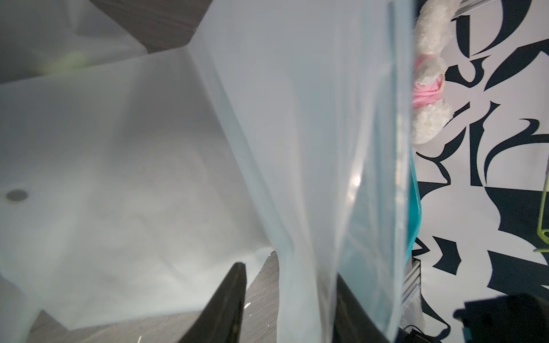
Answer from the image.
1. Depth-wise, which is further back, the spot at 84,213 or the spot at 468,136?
spot at 468,136
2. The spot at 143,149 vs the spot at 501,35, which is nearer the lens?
spot at 143,149
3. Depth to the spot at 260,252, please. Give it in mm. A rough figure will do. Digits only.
264
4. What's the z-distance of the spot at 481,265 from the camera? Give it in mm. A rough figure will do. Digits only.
529
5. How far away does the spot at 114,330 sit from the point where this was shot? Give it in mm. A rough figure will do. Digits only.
168
